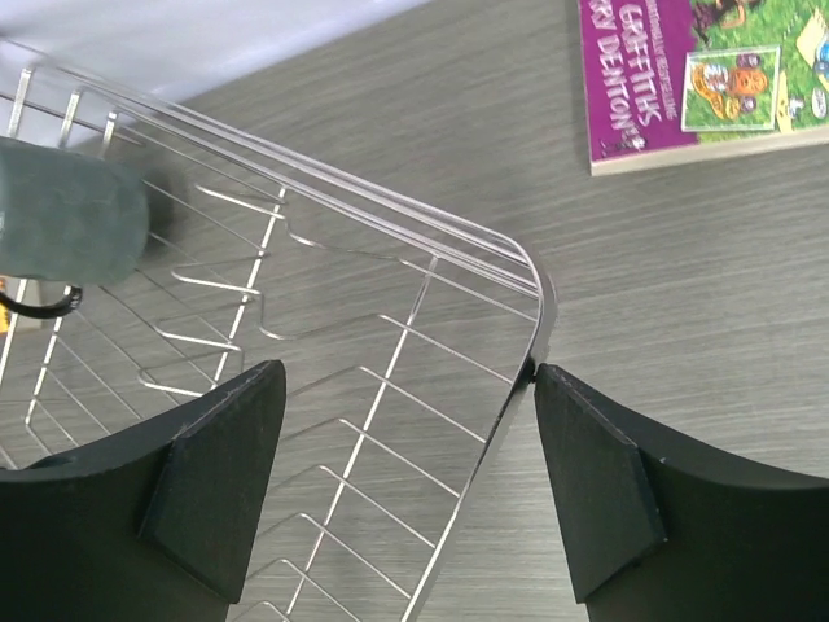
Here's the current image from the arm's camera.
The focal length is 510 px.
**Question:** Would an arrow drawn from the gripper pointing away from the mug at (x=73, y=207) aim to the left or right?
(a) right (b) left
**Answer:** a

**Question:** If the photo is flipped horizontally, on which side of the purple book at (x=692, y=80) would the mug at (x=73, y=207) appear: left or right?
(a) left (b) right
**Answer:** b

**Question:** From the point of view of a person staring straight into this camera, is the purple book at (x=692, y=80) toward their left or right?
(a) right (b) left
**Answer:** b

